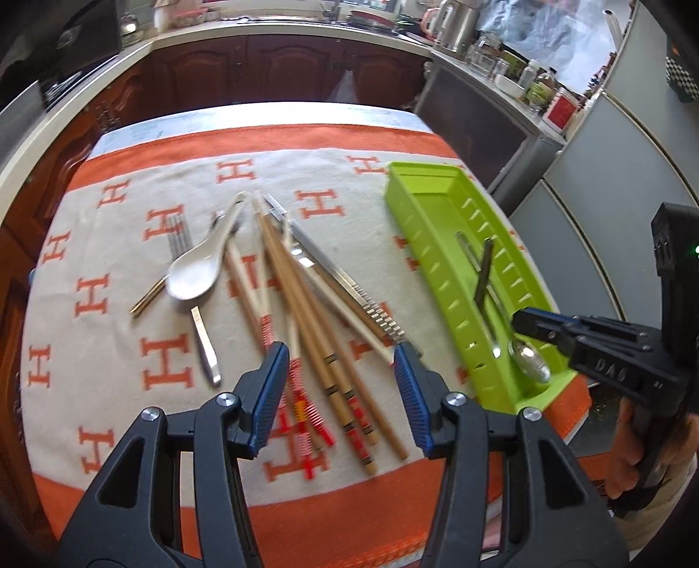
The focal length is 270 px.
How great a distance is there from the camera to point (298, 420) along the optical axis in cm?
17.1

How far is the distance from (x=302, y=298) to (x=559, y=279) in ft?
2.238

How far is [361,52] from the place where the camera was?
2.517 ft

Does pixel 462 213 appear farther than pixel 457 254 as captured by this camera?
Yes

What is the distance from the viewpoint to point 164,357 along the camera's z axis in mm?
175

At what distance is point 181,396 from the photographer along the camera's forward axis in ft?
0.536

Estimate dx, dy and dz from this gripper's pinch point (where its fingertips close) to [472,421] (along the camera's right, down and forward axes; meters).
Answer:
(0.039, 0.009, -0.066)

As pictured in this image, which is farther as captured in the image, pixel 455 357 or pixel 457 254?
pixel 457 254

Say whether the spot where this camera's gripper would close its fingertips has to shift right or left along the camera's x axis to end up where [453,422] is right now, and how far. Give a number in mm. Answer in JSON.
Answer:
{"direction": "right", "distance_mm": 35}

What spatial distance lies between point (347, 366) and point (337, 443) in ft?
0.202

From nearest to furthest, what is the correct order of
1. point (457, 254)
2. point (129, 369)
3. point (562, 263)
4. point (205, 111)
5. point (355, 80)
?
1. point (129, 369)
2. point (457, 254)
3. point (205, 111)
4. point (562, 263)
5. point (355, 80)

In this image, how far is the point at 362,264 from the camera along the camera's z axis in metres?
0.261

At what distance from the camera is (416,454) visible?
0.175 meters

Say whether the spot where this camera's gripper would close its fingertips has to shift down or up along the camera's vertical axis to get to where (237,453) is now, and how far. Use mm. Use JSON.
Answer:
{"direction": "down", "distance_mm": 19}

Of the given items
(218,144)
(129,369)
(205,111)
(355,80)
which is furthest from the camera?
(355,80)

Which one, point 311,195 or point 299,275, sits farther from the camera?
point 311,195

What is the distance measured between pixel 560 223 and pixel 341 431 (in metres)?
0.708

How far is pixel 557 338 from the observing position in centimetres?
13.0

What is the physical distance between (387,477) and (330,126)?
1.514 ft

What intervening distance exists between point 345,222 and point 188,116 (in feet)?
1.209

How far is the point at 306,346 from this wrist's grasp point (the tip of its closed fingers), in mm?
74

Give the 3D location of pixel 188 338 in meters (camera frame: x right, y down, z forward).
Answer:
(-0.125, 0.052, 0.189)

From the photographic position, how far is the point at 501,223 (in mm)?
276

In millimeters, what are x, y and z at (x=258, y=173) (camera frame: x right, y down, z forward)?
(-102, -123, 301)

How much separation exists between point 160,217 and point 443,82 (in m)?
1.067

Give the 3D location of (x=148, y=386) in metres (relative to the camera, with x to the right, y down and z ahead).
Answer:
(-0.154, 0.089, 0.159)

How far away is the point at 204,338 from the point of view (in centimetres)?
19.1
